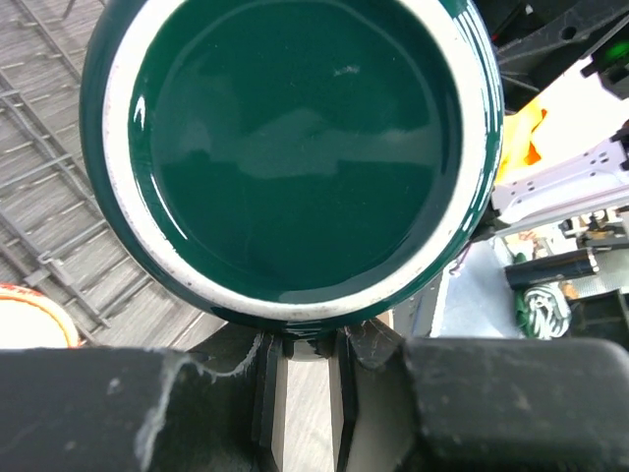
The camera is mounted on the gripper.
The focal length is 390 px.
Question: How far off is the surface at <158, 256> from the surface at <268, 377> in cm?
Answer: Roughly 3.2 cm in a straight line.

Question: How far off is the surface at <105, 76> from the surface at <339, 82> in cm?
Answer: Roughly 4.1 cm in a straight line.

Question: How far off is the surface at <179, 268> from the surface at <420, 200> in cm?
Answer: Roughly 5.0 cm in a straight line.

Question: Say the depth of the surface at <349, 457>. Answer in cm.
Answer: Its depth is about 7.5 cm.

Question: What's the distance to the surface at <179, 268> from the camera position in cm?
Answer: Depth: 7.8 cm.

